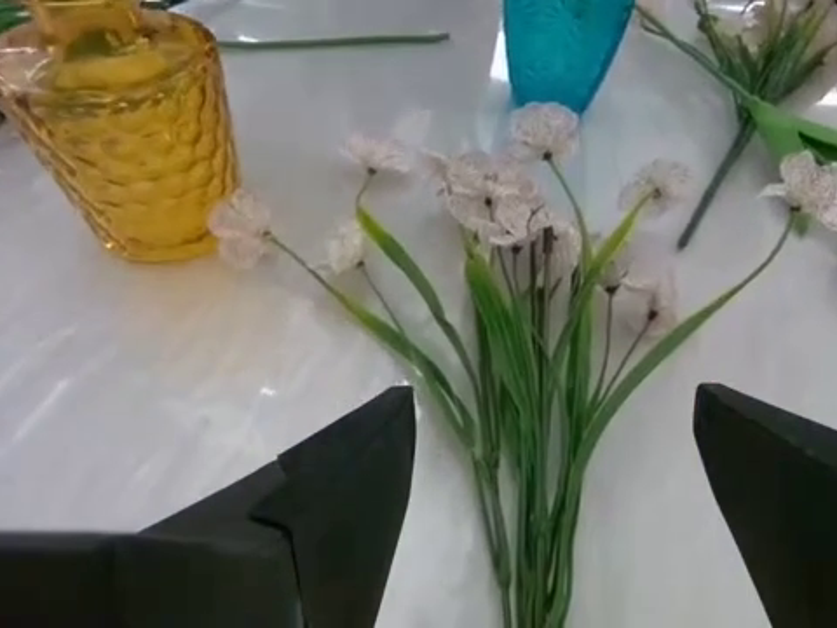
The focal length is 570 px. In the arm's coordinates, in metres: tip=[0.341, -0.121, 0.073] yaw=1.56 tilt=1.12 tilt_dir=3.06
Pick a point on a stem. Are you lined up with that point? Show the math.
Stem: pixel (745, 131)
Spot straight below the gripper: (498, 569)
Offset right in the image ≈ 0.143 m
Offset up in the image ≈ 0.250 m
Image right, in the arm's axes = (cos(yaw), sin(yaw)) = (cos(1.56), sin(1.56)) = (0.011, 1.000)
Image up, in the arm's axes = (-sin(yaw), cos(yaw)) = (-1.000, 0.011)
Move = offset right × image right + offset up × image up = 0.143 × (0.011, 1.000) + 0.250 × (-1.000, 0.011) = (-0.248, 0.146) m
Target = tip + move = (0.341, -0.121) + (-0.248, 0.146) = (0.093, 0.025) m
Distance to move = √((-0.248)² + 0.146²) = 0.288 m
Lined up (within 0.02 m)? 0.288 ≥ 0.02, so no
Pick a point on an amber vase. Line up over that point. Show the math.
Amber vase: pixel (102, 75)
Spot straight below the gripper: (498, 569)
Offset right in the image ≈ -0.137 m
Offset up in the image ≈ 0.116 m
Image right, in the arm's axes = (cos(yaw), sin(yaw)) = (cos(1.56), sin(1.56)) = (0.011, 1.000)
Image up, in the arm's axes = (-sin(yaw), cos(yaw)) = (-1.000, 0.011)
Move = offset right × image right + offset up × image up = -0.137 × (0.011, 1.000) + 0.116 × (-1.000, 0.011) = (-0.118, -0.136) m
Target = tip + move = (0.341, -0.121) + (-0.118, -0.136) = (0.223, -0.257) m
Distance to move = √((-0.118)² + (-0.136)²) = 0.180 m
Lined up before the move (within 0.02 m)? 0.180 ≥ 0.02, so no
